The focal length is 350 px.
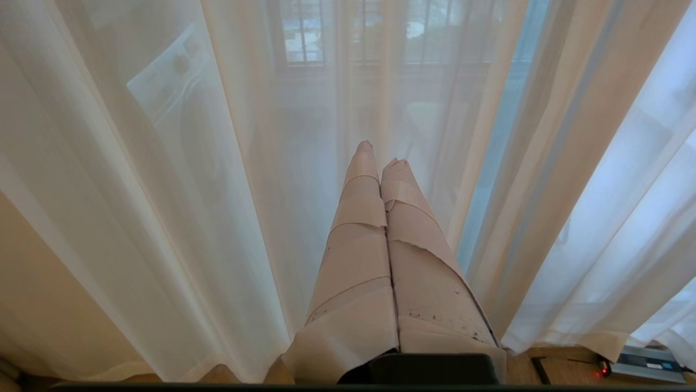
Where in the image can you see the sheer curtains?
(218,190)

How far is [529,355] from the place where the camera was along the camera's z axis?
1.130m

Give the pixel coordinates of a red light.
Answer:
[604,371]
